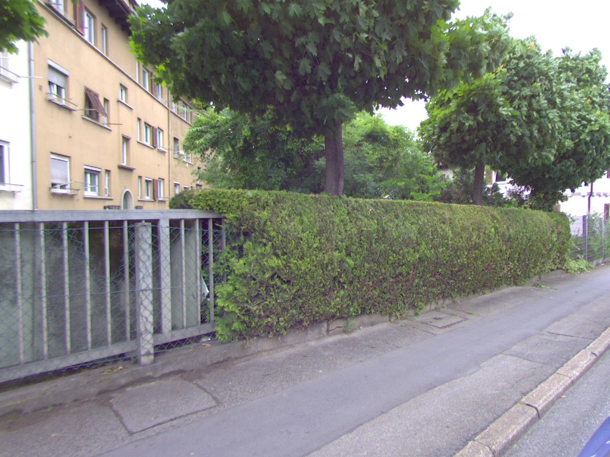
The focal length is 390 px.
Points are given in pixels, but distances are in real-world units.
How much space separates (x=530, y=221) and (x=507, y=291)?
1770mm

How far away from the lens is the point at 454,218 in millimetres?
6154

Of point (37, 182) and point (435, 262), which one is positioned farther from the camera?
point (37, 182)

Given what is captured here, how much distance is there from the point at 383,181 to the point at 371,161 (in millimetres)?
836

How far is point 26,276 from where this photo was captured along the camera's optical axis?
278cm

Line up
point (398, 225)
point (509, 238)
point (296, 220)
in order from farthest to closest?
point (509, 238), point (398, 225), point (296, 220)

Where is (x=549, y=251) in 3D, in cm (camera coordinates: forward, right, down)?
(929, 585, 52)

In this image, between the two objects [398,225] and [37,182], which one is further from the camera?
[37,182]

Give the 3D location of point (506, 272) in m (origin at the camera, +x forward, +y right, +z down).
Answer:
(7.76, 4.04, 0.85)

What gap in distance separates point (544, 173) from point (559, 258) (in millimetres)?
2257

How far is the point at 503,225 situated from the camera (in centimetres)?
727

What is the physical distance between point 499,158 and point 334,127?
401cm

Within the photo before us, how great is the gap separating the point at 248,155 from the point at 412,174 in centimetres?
575

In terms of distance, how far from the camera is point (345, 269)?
14.8 feet

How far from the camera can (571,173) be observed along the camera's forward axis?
998 centimetres

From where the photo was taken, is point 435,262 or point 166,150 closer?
point 435,262

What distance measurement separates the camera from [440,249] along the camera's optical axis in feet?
19.1

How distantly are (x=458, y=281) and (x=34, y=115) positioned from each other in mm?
12880

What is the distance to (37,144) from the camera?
12.2 metres

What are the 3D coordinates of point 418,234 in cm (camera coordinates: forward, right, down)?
(542, 158, 8)

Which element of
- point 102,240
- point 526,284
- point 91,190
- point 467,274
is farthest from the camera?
point 91,190

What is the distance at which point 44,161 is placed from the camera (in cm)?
1253

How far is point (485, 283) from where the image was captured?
7204 millimetres
